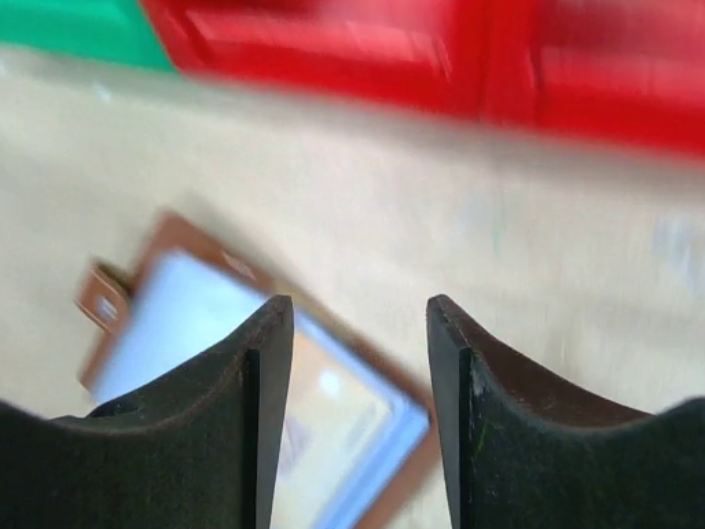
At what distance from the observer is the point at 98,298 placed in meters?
0.237

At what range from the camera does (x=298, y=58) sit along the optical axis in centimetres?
18.2

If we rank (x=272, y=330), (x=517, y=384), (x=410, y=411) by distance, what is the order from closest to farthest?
(x=517, y=384) < (x=272, y=330) < (x=410, y=411)

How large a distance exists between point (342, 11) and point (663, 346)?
0.176m

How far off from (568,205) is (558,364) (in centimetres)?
6.1

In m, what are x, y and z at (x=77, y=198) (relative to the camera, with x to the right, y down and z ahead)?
(-0.141, -0.034, 0.277)

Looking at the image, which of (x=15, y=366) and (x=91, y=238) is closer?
(x=91, y=238)

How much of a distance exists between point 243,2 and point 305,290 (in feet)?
0.406

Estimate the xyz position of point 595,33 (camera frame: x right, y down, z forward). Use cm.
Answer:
(8.5, -8.1, 18.3)

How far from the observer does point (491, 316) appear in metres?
0.213

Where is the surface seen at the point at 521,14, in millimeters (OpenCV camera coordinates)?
(45, -66, 139)

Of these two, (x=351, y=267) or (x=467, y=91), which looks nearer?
(x=467, y=91)

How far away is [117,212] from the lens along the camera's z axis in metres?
0.269

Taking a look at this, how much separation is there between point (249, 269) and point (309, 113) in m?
0.075

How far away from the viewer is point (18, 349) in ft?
1.009

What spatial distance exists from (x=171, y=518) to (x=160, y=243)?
0.193m

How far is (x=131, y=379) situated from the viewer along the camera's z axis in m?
0.243

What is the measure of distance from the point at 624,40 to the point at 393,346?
0.472 ft

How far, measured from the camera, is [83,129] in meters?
0.269

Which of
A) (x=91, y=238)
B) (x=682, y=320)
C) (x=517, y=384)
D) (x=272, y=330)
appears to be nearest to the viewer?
(x=517, y=384)

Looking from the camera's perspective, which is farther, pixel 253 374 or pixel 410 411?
pixel 410 411

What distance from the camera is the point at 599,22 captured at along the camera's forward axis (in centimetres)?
18.2

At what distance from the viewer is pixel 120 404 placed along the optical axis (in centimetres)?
7.6
